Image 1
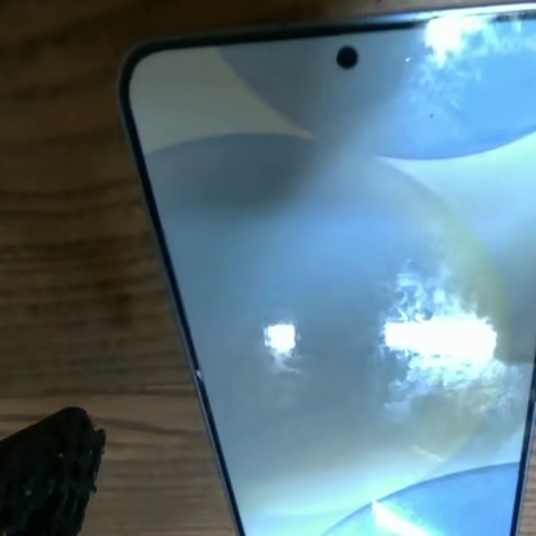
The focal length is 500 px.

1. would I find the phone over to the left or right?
Right.
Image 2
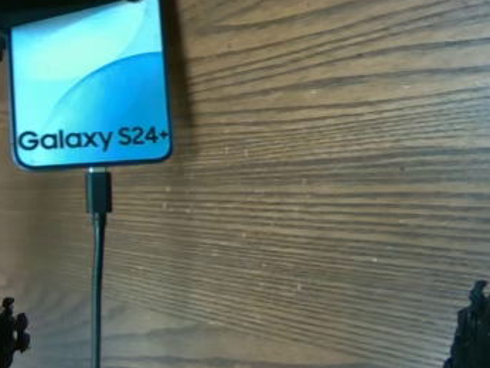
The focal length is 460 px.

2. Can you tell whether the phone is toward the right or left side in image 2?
Left.
